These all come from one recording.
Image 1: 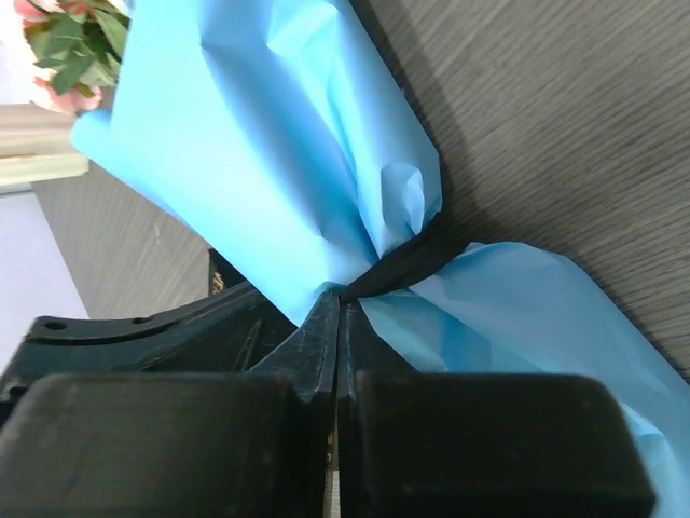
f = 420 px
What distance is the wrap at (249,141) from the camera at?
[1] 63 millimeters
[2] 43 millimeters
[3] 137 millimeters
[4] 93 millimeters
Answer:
[3] 137 millimeters
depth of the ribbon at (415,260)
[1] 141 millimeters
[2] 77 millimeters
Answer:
[1] 141 millimeters
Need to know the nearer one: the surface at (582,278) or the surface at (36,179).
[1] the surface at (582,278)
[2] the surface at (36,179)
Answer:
[1] the surface at (582,278)
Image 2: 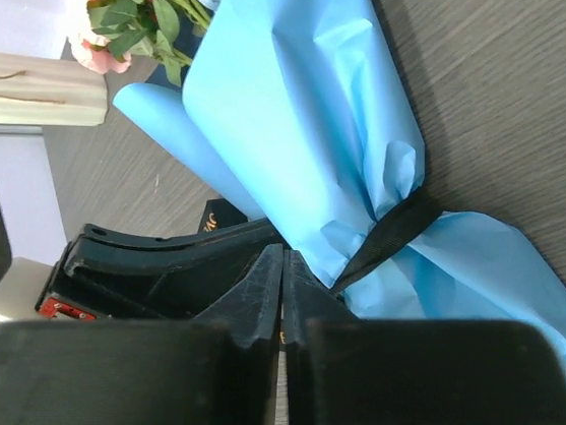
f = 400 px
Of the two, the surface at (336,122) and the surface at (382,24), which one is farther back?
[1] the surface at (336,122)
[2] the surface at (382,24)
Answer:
[2] the surface at (382,24)
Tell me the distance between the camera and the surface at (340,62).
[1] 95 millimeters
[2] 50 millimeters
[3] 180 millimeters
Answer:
[3] 180 millimeters
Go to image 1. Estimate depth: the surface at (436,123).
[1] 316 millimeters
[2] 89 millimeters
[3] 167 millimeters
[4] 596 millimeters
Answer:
[3] 167 millimeters
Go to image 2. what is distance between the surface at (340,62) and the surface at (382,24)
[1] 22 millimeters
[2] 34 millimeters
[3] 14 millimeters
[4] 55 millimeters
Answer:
[4] 55 millimeters
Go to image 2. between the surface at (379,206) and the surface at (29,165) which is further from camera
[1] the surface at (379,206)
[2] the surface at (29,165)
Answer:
[2] the surface at (29,165)
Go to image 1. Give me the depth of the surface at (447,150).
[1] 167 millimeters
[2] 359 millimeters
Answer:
[1] 167 millimeters
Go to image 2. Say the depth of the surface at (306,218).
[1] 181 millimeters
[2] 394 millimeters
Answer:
[1] 181 millimeters
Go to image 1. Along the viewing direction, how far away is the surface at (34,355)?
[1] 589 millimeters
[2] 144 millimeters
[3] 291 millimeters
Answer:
[2] 144 millimeters
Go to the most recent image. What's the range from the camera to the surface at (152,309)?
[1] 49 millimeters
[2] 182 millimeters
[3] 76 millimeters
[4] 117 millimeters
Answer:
[2] 182 millimeters
